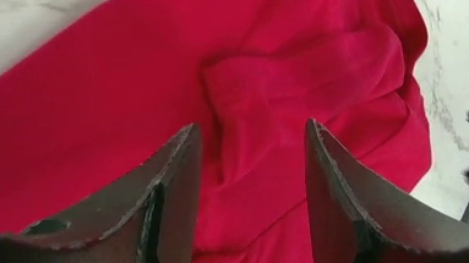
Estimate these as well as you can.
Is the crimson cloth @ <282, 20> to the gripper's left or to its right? right
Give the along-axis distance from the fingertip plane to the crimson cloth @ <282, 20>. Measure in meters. 0.106m
